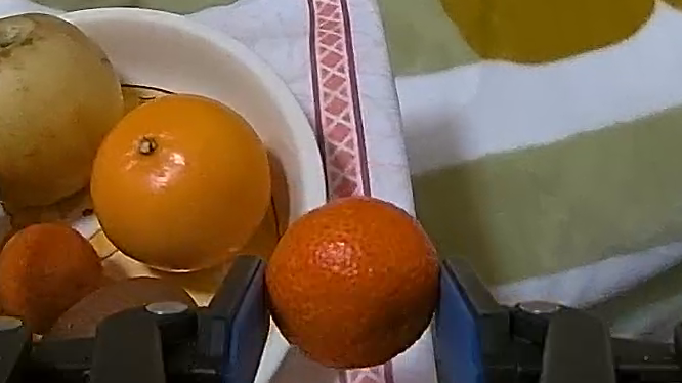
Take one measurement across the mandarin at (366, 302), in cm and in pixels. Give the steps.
True size ≈ 3.0 cm
Endpoints: (311, 211), (397, 354)
Size in pixels = √((397 − 311)² + (354 − 211)²) = 167 px
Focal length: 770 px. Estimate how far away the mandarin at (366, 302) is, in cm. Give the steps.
Distance from the camera = focal length × true size / size in pixels = 770 × 3.0 / 167 = 13.8 cm
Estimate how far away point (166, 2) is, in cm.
63.5
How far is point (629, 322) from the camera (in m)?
0.450
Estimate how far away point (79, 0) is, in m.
0.608
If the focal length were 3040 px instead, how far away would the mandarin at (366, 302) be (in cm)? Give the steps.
Distance from the camera = focal length × true size / size in pixels = 3040 × 3.0 / 167 = 54.6 cm
